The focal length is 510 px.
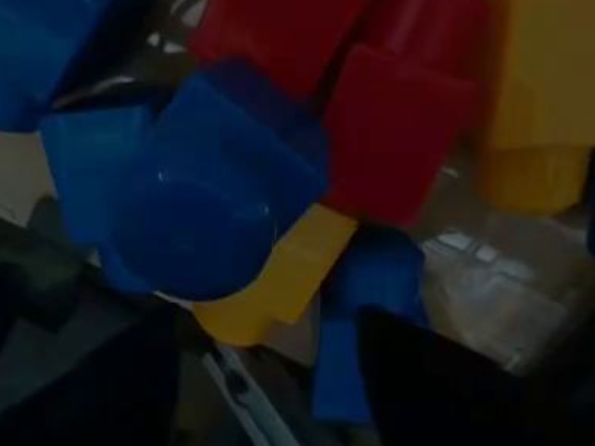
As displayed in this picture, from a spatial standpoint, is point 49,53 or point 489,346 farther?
point 489,346

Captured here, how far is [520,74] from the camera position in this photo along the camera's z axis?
122 millimetres

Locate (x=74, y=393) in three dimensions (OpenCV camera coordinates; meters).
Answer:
(-0.029, 0.022, 0.062)

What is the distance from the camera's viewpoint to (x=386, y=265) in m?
0.149

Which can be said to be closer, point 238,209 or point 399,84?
point 238,209

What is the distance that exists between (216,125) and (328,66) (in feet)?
0.163

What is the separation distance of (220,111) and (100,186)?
0.063 m

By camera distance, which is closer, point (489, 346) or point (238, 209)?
point (238, 209)

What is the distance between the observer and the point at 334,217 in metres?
0.139

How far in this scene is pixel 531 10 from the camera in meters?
0.118

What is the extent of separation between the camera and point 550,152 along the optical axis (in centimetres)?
13.2

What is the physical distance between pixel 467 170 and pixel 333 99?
0.065m

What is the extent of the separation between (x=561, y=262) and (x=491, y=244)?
0.94 inches

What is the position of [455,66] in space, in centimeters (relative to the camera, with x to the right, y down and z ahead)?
(3.6, -3.6, 12.5)

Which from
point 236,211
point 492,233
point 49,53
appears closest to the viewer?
point 236,211

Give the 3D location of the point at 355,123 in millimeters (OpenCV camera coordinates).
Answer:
(13, -24, 126)

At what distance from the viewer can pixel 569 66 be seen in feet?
0.401

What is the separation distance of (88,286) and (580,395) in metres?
0.182

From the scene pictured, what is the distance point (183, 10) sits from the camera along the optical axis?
0.150 m

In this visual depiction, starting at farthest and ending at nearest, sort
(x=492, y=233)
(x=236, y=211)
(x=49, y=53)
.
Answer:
(x=492, y=233)
(x=49, y=53)
(x=236, y=211)

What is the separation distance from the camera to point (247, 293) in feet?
0.493

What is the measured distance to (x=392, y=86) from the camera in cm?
12.3

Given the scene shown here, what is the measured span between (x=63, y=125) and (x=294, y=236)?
0.069 meters
